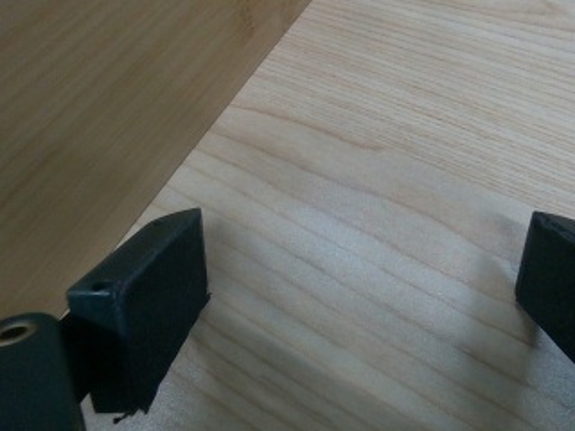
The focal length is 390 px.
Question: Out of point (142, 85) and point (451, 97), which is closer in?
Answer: point (142, 85)

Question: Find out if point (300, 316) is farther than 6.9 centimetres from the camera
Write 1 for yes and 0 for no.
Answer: 1

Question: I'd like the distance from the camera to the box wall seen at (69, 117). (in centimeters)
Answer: about 8.8 centimetres

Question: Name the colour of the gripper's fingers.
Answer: Black

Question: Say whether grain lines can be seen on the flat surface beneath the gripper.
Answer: Yes, grain lines can be seen on the surface.

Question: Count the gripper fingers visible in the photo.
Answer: There are two gripper fingers visible.

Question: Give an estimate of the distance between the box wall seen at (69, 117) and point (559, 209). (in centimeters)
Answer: about 12.3 centimetres

